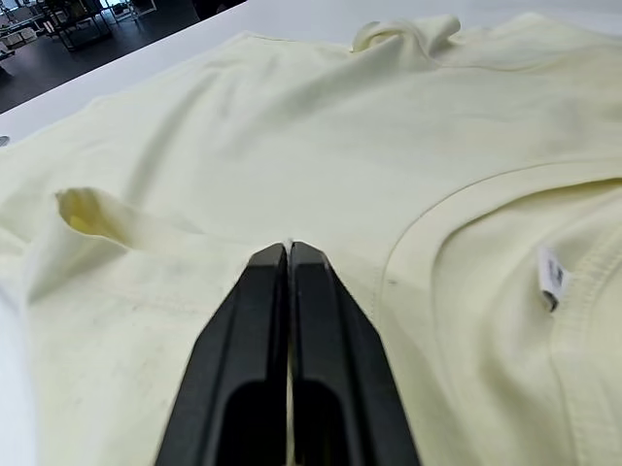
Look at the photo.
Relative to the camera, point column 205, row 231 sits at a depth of 15 cm.
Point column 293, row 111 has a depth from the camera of 23 cm.
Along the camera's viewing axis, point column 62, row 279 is 13 cm out.
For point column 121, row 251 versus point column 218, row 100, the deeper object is point column 218, row 100.
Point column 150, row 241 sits 14 cm from the camera.
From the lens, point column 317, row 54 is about 31 cm away.
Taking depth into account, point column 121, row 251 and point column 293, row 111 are 16 cm apart.
